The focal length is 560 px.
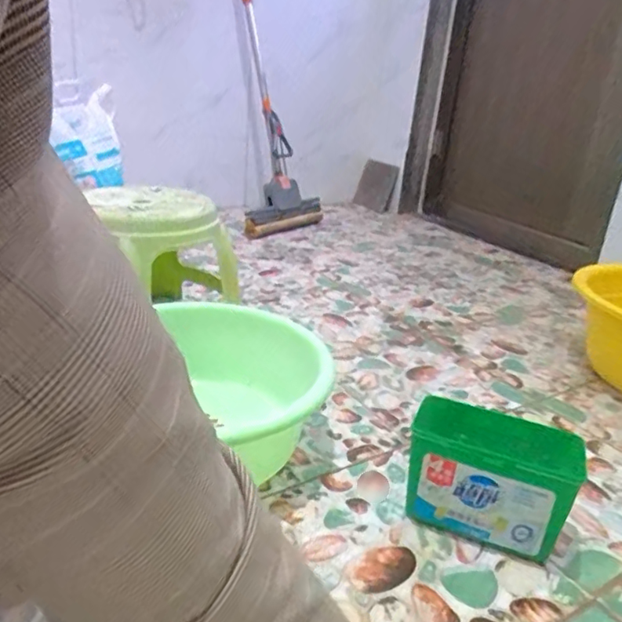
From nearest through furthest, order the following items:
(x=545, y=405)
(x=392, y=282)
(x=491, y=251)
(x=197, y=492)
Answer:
1. (x=197, y=492)
2. (x=545, y=405)
3. (x=392, y=282)
4. (x=491, y=251)

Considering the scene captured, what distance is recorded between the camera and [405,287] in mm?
1483

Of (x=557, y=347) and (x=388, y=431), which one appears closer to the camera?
(x=388, y=431)

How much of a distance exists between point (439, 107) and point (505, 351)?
1.468 metres

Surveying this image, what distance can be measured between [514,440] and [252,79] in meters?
1.571

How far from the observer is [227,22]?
5.859 feet

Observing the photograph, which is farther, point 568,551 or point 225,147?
point 225,147

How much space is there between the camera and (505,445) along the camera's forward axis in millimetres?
624

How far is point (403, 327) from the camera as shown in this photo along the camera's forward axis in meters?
1.243

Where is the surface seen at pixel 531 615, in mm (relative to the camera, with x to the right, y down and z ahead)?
(225, 311, 569)

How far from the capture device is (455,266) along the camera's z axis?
169.2 cm

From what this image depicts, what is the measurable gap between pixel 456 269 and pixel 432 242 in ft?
0.839

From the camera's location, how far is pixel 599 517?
0.708 m

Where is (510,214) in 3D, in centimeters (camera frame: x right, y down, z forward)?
(73.4, -35.5, 204.8)

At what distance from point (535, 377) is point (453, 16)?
5.203 feet

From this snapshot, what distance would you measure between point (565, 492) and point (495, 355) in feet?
1.802

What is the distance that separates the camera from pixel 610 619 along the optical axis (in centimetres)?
57.3

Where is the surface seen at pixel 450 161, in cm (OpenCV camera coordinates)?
(57.3, -61.2, 228.3)

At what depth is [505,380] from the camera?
1.023 meters

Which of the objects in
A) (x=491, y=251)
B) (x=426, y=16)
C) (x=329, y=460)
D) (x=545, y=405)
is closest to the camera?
(x=329, y=460)

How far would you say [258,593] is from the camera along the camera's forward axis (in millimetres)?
225

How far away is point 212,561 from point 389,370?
2.784 feet
